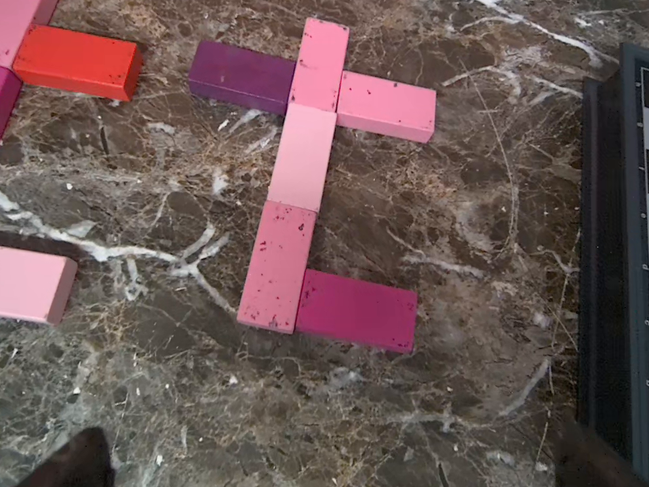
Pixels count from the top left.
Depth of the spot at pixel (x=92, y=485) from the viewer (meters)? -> around 0.093 m
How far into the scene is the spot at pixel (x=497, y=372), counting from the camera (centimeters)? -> around 24.8 cm
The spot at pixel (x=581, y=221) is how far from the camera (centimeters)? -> around 27.8 cm
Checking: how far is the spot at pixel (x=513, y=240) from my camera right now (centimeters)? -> around 26.9 cm
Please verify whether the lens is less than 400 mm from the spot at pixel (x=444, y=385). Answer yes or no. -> yes
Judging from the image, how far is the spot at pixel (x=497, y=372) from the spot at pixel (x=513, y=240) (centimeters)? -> around 7.3 cm
